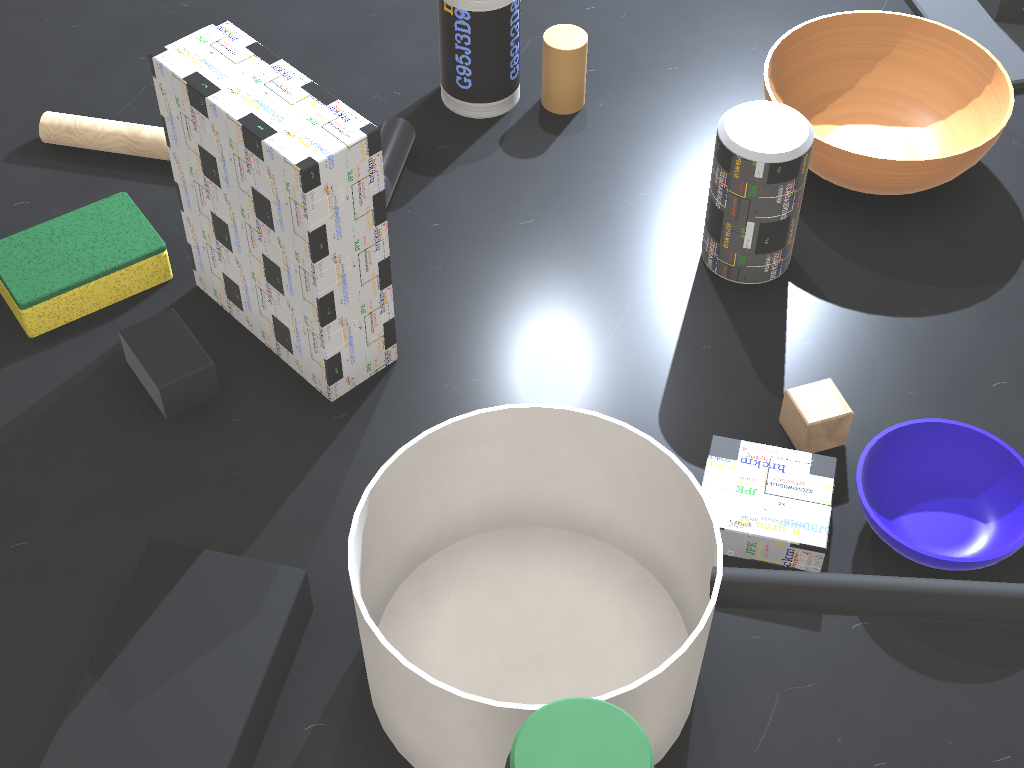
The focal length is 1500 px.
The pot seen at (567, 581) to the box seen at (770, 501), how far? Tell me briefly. Looks like 136 mm.
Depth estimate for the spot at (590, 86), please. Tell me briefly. 1259 mm.
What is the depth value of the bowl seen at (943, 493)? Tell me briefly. 967 mm from the camera.
